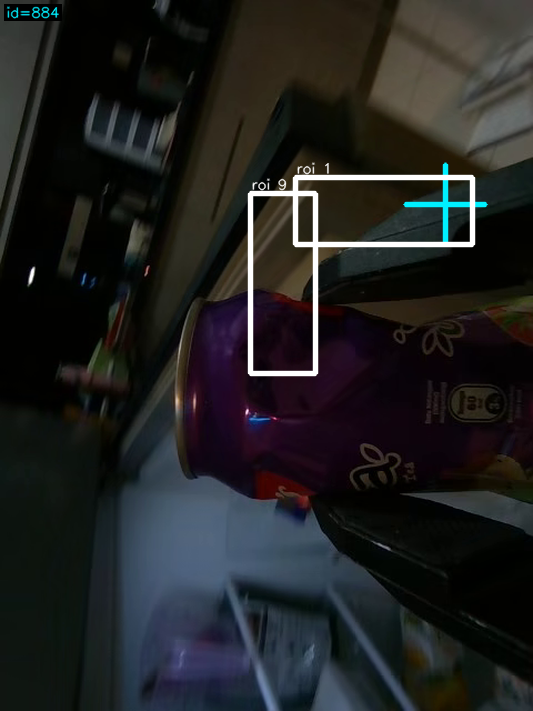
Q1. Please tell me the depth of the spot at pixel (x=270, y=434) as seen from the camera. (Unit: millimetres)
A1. 85

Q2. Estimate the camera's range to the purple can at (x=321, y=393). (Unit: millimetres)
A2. 86

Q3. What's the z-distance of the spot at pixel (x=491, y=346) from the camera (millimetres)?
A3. 88

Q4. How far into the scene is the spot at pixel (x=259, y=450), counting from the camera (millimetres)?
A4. 86

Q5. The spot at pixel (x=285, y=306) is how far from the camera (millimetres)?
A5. 91

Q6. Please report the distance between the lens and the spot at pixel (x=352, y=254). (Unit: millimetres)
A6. 82

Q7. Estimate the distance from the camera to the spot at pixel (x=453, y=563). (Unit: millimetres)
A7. 67

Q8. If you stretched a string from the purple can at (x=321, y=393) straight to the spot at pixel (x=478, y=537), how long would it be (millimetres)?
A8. 36

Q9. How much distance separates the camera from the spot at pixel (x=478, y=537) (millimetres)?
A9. 73

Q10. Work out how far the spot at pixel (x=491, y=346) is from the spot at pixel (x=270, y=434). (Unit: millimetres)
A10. 48

